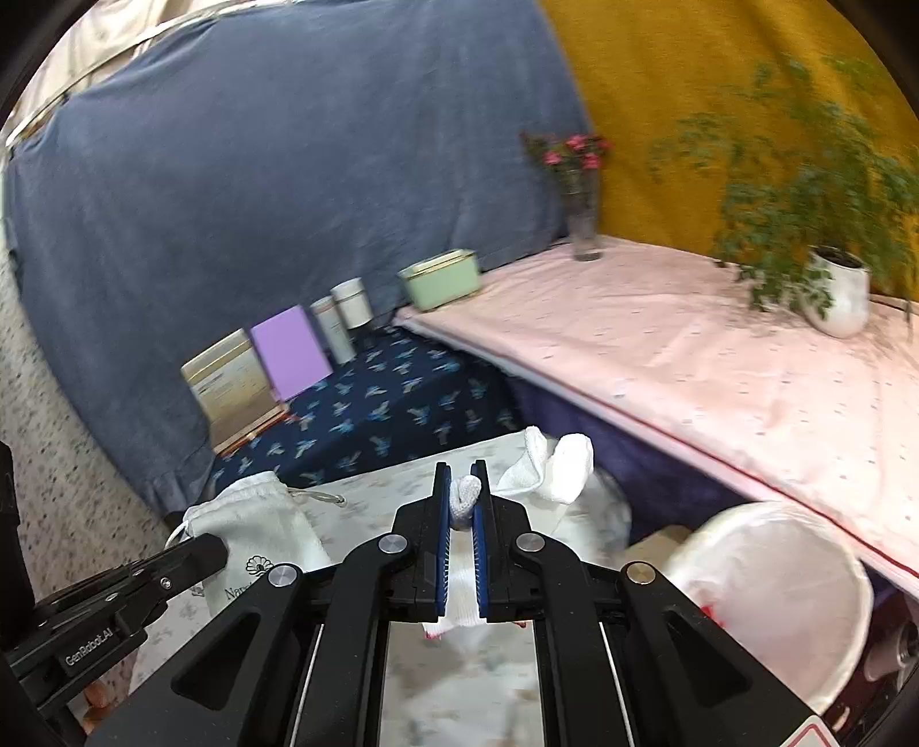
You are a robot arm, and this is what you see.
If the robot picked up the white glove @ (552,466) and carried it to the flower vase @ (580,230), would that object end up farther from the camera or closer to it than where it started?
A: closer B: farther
B
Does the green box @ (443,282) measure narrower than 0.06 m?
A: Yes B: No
B
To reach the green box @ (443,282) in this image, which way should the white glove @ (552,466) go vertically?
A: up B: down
A
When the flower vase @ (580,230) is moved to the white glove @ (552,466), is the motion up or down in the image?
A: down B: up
A
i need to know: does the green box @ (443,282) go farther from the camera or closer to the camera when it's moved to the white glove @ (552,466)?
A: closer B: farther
A
